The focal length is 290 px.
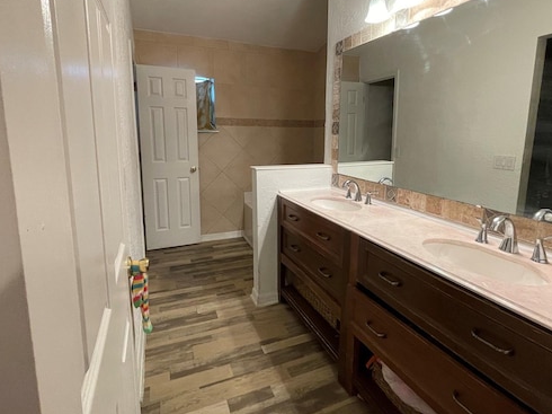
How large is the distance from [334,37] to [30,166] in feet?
7.48

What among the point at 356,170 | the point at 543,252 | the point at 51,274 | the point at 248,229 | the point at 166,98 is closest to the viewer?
the point at 51,274

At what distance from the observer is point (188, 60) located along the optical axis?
300cm

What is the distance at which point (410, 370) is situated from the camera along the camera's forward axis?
109 centimetres

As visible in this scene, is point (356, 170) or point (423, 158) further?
point (356, 170)

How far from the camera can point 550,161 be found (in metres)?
1.02

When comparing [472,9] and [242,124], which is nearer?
[472,9]

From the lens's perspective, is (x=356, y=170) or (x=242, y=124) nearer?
(x=356, y=170)

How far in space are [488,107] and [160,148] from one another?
109 inches

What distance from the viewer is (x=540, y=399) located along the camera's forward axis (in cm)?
73

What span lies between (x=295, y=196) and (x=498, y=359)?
1332 millimetres

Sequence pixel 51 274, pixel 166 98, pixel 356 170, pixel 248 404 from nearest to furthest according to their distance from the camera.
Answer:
1. pixel 51 274
2. pixel 248 404
3. pixel 356 170
4. pixel 166 98

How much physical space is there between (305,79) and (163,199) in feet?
7.21

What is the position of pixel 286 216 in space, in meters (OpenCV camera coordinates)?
(0.07, 0.05, 2.00)

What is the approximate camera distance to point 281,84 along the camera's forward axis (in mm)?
3389

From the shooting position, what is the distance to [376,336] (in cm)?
124

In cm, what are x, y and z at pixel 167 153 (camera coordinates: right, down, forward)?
(-114, -57, 302)

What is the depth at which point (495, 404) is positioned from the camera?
84 centimetres

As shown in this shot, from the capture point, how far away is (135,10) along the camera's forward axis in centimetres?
250

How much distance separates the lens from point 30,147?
0.22 m

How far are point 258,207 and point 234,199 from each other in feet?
4.92

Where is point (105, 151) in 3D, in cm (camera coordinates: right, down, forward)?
(-35, -12, 60)

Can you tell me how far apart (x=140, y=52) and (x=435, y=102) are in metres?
2.81
